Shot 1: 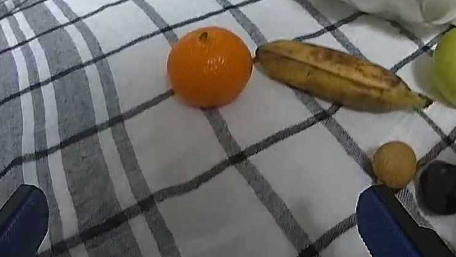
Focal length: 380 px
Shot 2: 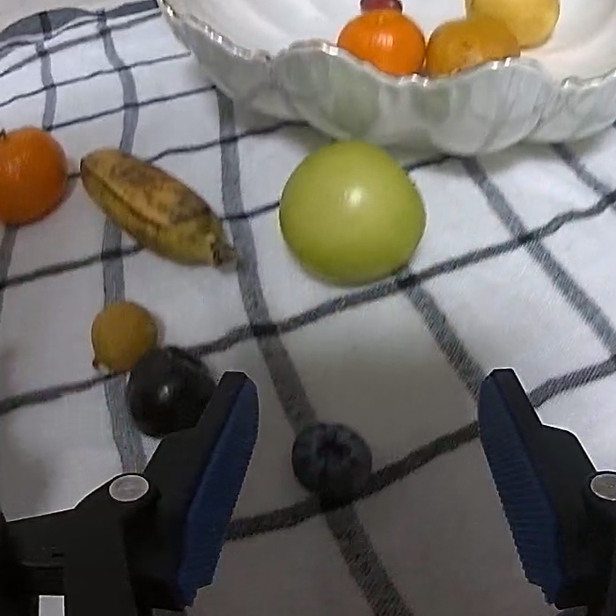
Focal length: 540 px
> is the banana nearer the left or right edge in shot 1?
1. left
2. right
2
